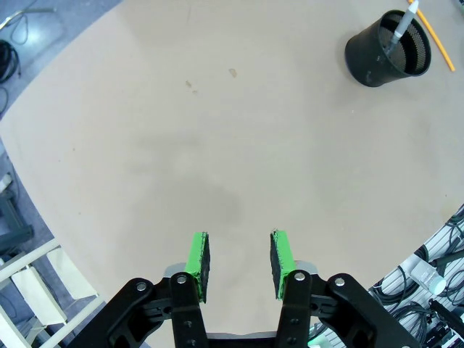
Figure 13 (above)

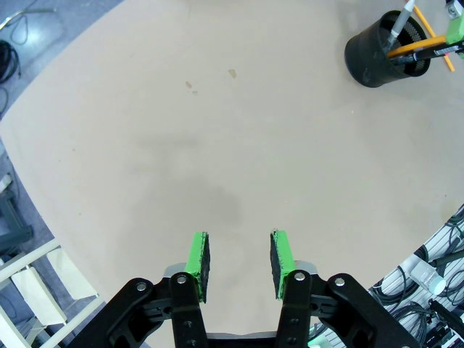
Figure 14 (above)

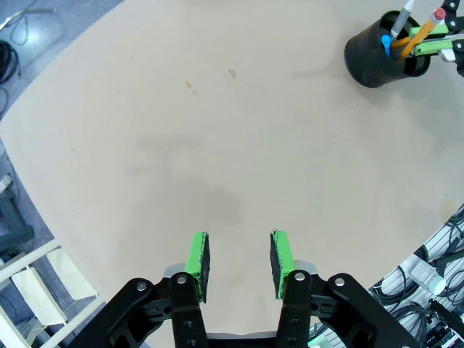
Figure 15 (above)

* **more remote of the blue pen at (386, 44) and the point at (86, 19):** the point at (86, 19)
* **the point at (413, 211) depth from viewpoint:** 35.9 cm
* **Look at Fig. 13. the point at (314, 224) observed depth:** 35.6 cm
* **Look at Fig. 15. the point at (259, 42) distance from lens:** 31.3 cm
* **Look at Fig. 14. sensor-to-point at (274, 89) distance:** 32.4 cm
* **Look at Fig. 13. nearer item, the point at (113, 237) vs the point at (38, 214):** the point at (113, 237)
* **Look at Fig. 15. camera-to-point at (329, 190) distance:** 34.9 cm
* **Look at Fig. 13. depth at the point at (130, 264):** 36.1 cm
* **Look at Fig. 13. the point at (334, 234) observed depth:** 36.0 cm
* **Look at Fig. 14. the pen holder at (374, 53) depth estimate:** 24.5 cm
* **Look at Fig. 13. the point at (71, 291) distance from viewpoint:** 114.1 cm
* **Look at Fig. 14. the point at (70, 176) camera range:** 33.7 cm
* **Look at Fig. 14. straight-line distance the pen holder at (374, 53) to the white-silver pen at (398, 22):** 5.0 cm
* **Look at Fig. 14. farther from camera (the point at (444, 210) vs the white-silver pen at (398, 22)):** the point at (444, 210)
